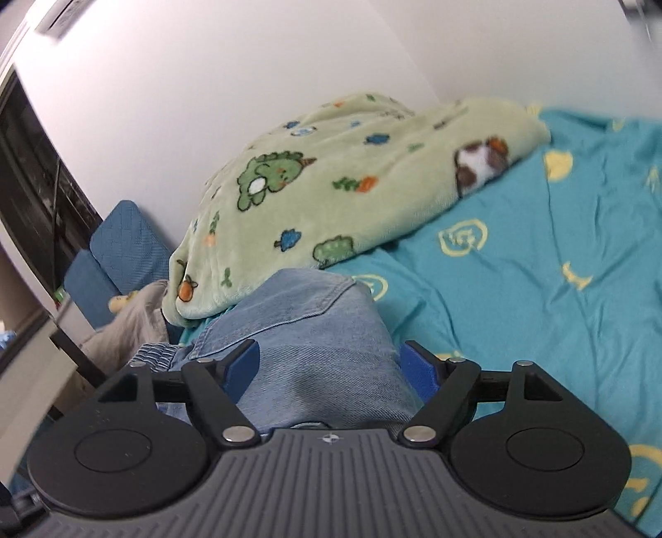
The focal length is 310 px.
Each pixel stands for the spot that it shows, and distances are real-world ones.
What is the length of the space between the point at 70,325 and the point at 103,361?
97.2 cm

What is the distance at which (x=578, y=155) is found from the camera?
0.889ft

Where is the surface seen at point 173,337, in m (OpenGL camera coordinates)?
(-0.496, -0.213, -0.858)

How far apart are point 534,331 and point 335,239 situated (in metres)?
0.33

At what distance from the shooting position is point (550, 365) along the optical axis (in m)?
0.16

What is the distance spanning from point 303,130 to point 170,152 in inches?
25.46

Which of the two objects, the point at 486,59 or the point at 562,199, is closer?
the point at 562,199

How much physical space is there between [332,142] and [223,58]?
0.70 m

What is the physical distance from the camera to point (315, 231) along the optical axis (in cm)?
50.5

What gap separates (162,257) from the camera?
110.8 centimetres

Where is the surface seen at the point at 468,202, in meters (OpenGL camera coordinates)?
(0.184, 0.090, -0.381)

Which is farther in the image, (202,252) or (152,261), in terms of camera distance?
(152,261)

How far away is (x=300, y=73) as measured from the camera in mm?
946

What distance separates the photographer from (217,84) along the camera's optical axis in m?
0.93

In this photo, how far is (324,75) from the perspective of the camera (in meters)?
0.95

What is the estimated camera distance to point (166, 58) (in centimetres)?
85.4

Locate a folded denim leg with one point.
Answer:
[314, 330]

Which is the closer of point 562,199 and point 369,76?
point 562,199
